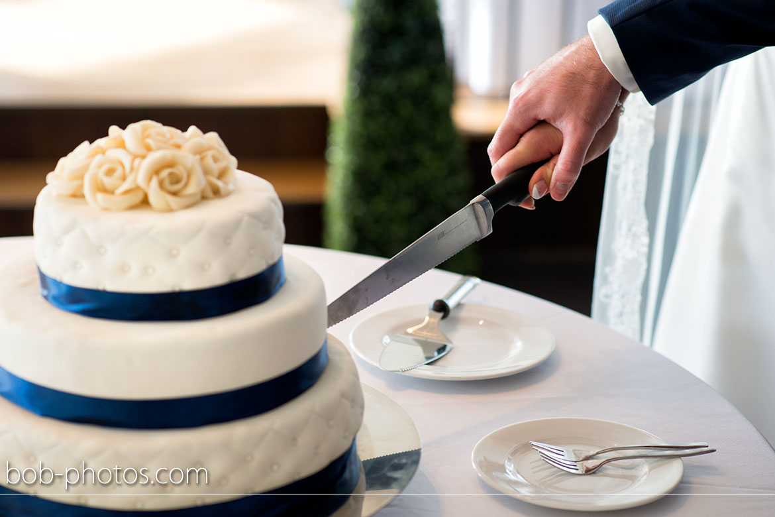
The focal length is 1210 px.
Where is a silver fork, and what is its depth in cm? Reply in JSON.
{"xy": [589, 454], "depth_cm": 101.8}
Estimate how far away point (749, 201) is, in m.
1.56
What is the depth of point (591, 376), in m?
1.19
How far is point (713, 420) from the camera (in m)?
1.10
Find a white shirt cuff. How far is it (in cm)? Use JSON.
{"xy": [611, 53], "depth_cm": 123.7}
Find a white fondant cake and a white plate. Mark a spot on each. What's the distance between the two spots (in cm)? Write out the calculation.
White fondant cake: at (159, 240), depth ≈ 86.7 cm
White plate: at (568, 488), depth ≈ 99.1 cm
Offset across the image ≈ 37.1 cm
Depth offset = 99.1 − 86.7 = 12.4 cm
Distance = √(offset across the image² + depth offset²) = √(37.1² + 12.4²) = 39.1 cm
